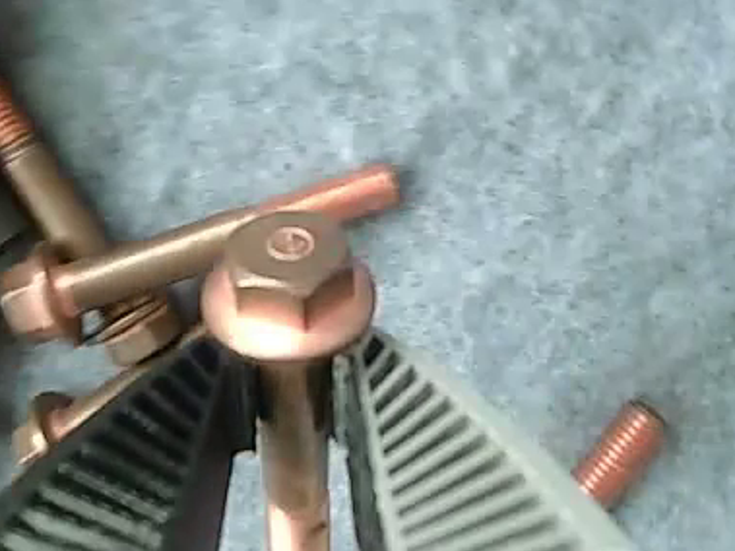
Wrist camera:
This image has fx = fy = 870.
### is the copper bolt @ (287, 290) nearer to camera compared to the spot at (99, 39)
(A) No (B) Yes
(B)

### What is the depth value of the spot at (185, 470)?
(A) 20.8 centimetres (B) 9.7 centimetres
(B)

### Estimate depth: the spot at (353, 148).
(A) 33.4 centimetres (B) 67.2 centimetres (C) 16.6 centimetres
(C)

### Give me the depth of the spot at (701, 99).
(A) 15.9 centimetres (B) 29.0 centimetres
(A)

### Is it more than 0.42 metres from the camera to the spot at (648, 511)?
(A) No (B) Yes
(A)

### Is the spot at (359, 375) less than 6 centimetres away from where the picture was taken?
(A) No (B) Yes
(A)

